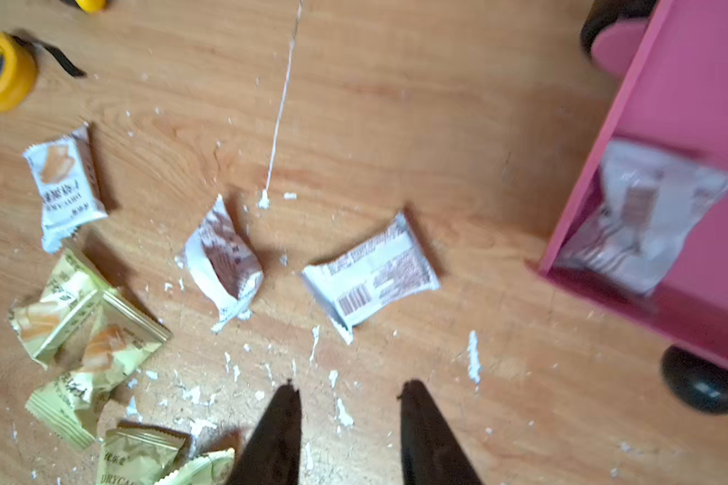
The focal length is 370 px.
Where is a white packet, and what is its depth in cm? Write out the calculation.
Pixel: (60, 160)
Opposite edges: (40, 194), (95, 182)
Size in the image = √((95 − 40)² + (194 − 182)²) = 56 px
Physical size ≈ 4.1 cm
Distance from the camera = focal length × physical size ÷ size in the image = 370 × 4.1 ÷ 56 = 27.1 cm
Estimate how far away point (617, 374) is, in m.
0.221
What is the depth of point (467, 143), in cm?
26.3
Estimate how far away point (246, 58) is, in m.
0.304
